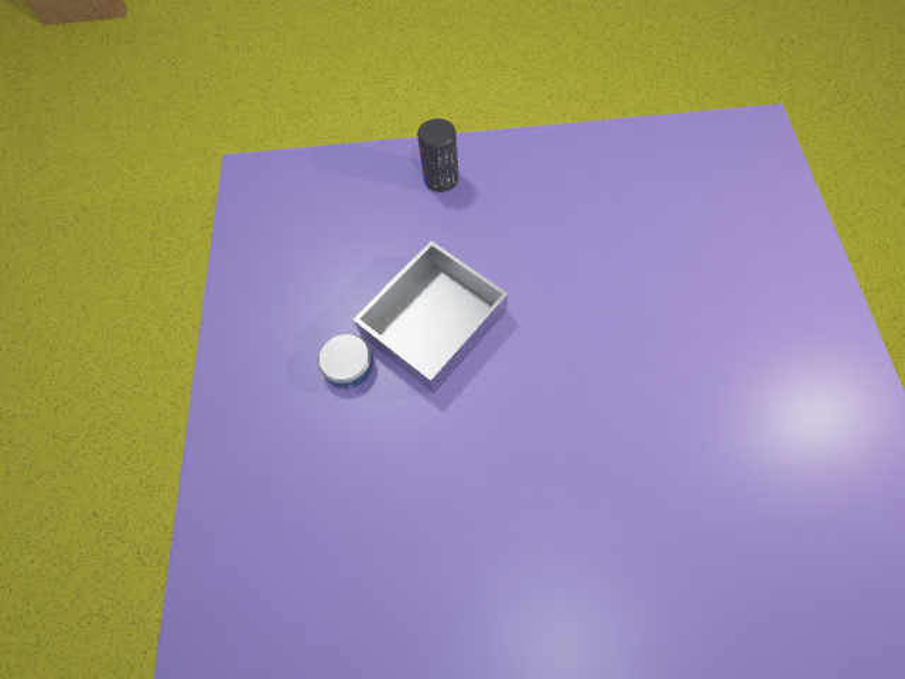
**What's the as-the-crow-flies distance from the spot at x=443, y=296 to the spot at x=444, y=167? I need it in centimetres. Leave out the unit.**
23.2

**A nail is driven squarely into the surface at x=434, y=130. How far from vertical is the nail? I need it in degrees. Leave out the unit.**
0

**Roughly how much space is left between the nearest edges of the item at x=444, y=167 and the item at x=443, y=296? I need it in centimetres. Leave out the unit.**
14.7

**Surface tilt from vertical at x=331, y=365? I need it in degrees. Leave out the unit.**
89

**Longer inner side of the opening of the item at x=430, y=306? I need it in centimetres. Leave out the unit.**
17.5

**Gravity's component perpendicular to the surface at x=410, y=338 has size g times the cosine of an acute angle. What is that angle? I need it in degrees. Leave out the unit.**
0

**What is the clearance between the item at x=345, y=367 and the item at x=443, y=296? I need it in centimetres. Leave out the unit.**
0.8

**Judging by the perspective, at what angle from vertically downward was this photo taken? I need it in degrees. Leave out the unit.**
25

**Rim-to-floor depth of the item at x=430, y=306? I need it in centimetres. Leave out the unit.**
5.4

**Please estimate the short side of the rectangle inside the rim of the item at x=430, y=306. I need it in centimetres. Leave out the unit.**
14.9

